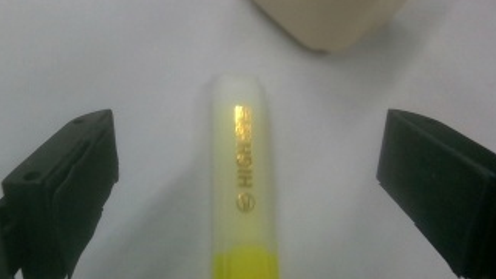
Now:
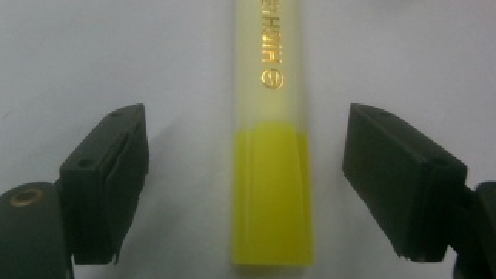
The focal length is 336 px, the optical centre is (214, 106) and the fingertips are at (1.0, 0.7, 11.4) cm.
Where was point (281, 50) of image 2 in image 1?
[253, 174]
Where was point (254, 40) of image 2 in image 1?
[230, 164]
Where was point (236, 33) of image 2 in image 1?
[214, 156]
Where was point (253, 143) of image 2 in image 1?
[229, 262]
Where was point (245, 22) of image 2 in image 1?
[222, 148]
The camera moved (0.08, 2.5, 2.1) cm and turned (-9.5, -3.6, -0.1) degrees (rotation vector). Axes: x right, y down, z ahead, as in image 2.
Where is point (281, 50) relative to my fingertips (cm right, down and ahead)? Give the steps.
Same point in image 1: (253, 174)
Lens distortion: small
With the camera's turn undone = (253, 174) rotated by (9.5, 3.6, 0.1) degrees = (274, 118)
Shift in y = 118 − 50 = 68 px
Pixels from centre = 118 − 106 = 12 px
Depth = (focal length × move down − pixels from centre × move ahead) ÷ shift = (336 × 2.5 − 12 × 2.1) ÷ 68 = (840 − 25.2) ÷ 68 = 814.8 ÷ 68 = 12.0 cm
Right of the camera = (x − centre x) × depth ÷ focal length = (281 − 214) × 12.0 ÷ 336 = 2.4 cm
Down from the camera = (y − centre y) × depth ÷ focal length = (50 − 106) × 12.0 ÷ 336 = -2.0 cm
Offset = (right, down, depth) − fingertips = (2.4, -2.0, 12.0) − (1.0, 0.7, 11.4) = (1.4, -2.7, 0.6) cm
Is that point where the fingertips would close? no
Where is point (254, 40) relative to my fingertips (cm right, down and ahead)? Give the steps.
Same point in image 1: (230, 164)
Lens distortion: small
With the camera's turn undone = (230, 164) rotated by (9.5, 3.6, 0.1) degrees = (251, 108)
Shift in y = 108 − 40 = 68 px
Pixels from centre = 108 − 106 = 2 px
Depth = (focal length × move down − pixels from centre × move ahead) ÷ shift = (336 × 2.5 − 2 × 2.1) ÷ 68 = (840 − 4.2) ÷ 68 = 835.8 ÷ 68 = 12.3 cm
Right of the camera = (x − centre x) × depth ÷ focal length = (254 − 214) × 12.3 ÷ 336 = 1.5 cm
Down from the camera = (y − centre y) × depth ÷ focal length = (40 − 106) × 12.3 ÷ 336 = -2.4 cm
Offset = (right, down, depth) − fingertips = (1.5, -2.4, 12.3) − (1.0, 0.7, 11.4) = (0.5, -3.1, 0.9) cm
Is that point where the fingertips would close? no
